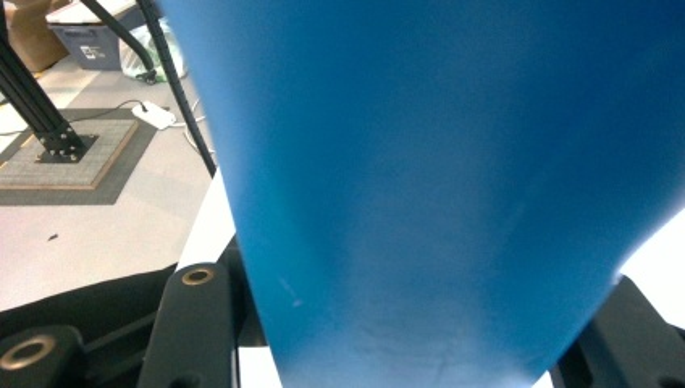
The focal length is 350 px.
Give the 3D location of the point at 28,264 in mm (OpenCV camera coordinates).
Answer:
(-890, 198, 991)

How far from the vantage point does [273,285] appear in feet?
0.20

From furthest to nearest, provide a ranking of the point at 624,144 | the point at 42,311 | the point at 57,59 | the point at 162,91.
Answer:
the point at 57,59, the point at 162,91, the point at 42,311, the point at 624,144

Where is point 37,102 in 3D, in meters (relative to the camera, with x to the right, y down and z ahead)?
(-1.001, -0.305, 1.149)

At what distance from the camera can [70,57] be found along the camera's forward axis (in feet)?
5.74

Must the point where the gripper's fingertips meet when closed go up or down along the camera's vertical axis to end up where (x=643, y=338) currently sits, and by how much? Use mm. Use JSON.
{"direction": "down", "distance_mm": 18}

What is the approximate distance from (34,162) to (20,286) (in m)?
0.53

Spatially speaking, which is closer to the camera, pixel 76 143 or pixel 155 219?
pixel 155 219

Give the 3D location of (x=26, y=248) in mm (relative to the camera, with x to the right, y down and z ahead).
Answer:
(-929, 157, 1028)

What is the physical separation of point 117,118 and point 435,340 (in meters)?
1.68

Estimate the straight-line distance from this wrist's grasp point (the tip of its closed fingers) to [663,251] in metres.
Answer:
0.34

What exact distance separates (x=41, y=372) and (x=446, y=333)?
0.07 metres

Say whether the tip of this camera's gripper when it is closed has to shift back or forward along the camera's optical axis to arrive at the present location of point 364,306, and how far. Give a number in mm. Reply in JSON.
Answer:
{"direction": "back", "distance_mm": 53}

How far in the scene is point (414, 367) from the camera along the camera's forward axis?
0.234 feet

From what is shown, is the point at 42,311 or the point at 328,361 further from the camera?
the point at 42,311

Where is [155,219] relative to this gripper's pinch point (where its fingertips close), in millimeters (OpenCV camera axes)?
(-588, 67, 979)

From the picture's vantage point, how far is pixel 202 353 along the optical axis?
0.06 metres

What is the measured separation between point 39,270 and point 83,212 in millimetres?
211

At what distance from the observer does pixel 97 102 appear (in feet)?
4.92

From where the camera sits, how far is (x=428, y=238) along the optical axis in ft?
0.16

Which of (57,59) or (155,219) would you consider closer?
(155,219)

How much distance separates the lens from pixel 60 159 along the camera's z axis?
1.26m

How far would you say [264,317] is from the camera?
7.3 centimetres

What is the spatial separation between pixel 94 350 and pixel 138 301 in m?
0.33

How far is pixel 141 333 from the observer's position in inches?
2.88

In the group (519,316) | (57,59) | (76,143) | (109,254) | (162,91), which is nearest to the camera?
(519,316)

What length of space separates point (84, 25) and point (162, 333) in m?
1.96
